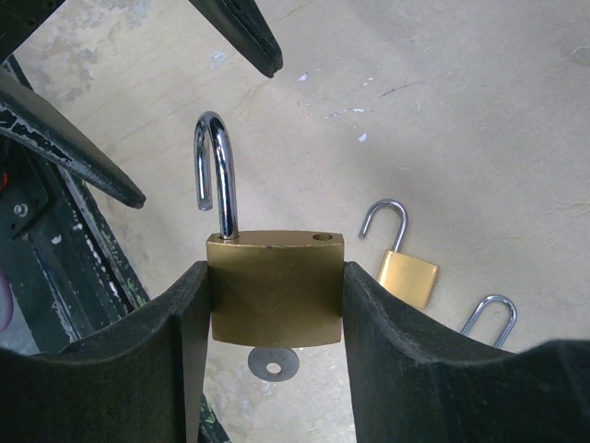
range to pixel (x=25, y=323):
0.39 m
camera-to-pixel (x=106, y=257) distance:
0.37 m
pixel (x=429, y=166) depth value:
0.29 m
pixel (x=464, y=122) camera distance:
0.28 m
